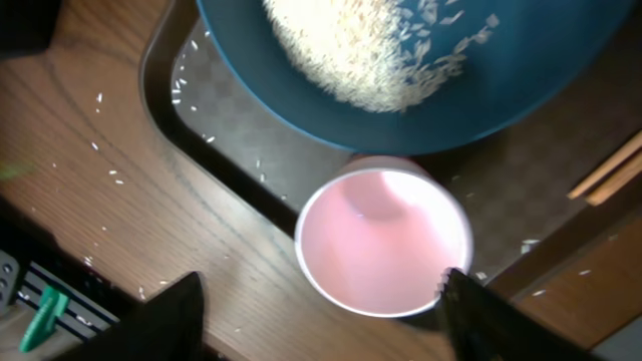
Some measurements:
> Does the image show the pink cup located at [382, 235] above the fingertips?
Yes.
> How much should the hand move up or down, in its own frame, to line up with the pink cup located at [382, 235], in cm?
The TCP, moving up or down in the gripper's own frame to center on the pink cup located at [382, 235], needs to go 5.2 centimetres down.
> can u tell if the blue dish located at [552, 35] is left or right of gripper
That's right.
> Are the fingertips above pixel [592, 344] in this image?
Yes.
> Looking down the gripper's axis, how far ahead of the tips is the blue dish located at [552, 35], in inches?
Approx. 3.9 inches.
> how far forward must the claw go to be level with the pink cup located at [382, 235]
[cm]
It's 10.8 centimetres.
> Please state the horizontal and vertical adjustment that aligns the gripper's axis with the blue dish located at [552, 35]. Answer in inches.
The gripper should go 4.4 inches right and 2.7 inches up.
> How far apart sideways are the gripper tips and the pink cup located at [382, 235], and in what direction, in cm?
I'd say 4.2 centimetres right.
